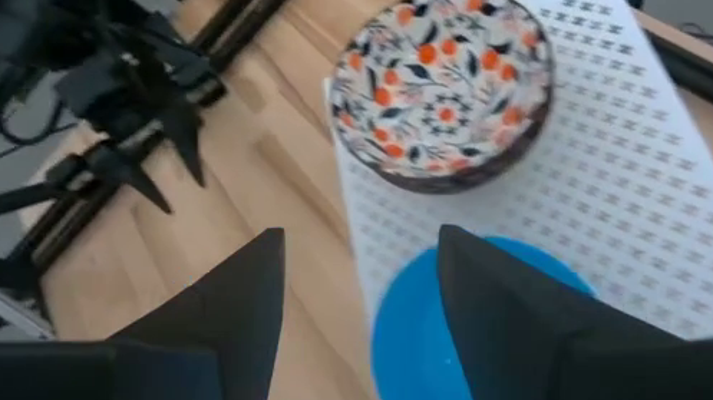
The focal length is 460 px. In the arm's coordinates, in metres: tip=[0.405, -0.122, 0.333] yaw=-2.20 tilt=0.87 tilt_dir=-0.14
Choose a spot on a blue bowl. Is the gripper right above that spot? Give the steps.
Blue bowl: at (421, 383)
Spot straight below the gripper: (506, 309)
Gap right in the picture ≈ -0.042 m
Gap up in the picture ≈ -0.039 m
Picture right, in the arm's axes = (cos(yaw), sin(yaw)) = (cos(-2.20), sin(-2.20)) = (-0.589, -0.808)
Picture up, in the arm's axes = (-sin(yaw), cos(yaw)) = (0.808, -0.589)
Move = gap right × picture right + gap up × picture up = -0.042 × (-0.589, -0.808) + (-0.039) × (0.808, -0.589) = (-0.007, 0.057) m
Target = tip + move = (0.405, -0.122) + (-0.007, 0.057) = (0.398, -0.065) m
Distance to move = √((-0.007)² + 0.057²) = 0.057 m
Lined up (within 0.02 m)? 0.057 ≥ 0.02, so no
